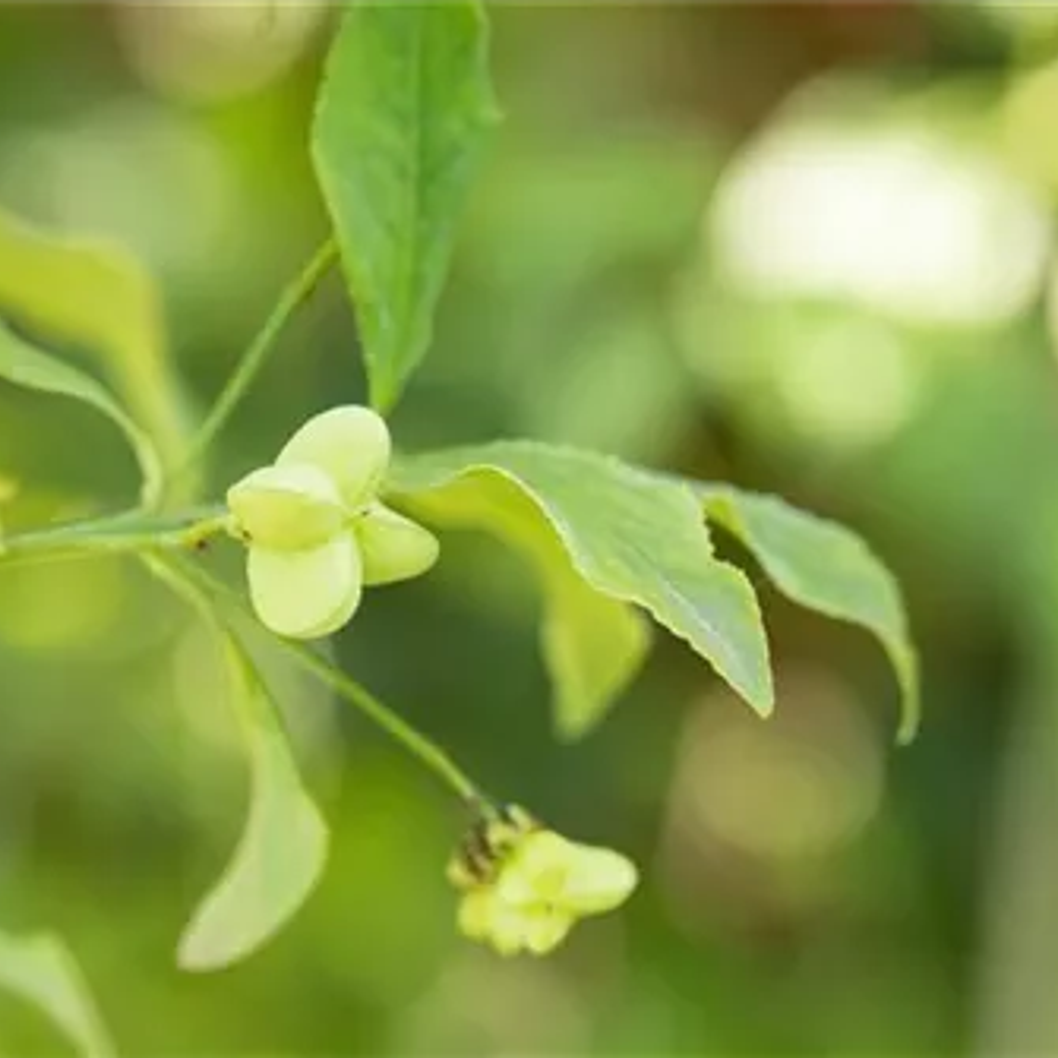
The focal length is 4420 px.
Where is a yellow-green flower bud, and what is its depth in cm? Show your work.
Position in the image: (323, 525)
Edge pixels: (298, 636), (352, 408)
Span in pixels = √((352 − 298)² + (636 − 408)²) = 234 px
True span ≈ 1.3 cm
Depth = focal length × true span ÷ span in pixels = 4420 × 1.3 ÷ 234 = 24.6 cm
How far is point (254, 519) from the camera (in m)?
0.249
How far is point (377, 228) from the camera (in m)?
0.272
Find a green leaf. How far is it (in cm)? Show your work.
Position in the image: (611, 551)
Edge pixels: (434, 453), (765, 649)
Span in pixels = √((765 − 434)² + (649 − 453)²) = 385 px
True span ≈ 2.2 cm
Depth = focal length × true span ÷ span in pixels = 4420 × 2.2 ÷ 385 = 25.3 cm
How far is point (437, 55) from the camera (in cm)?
27.6
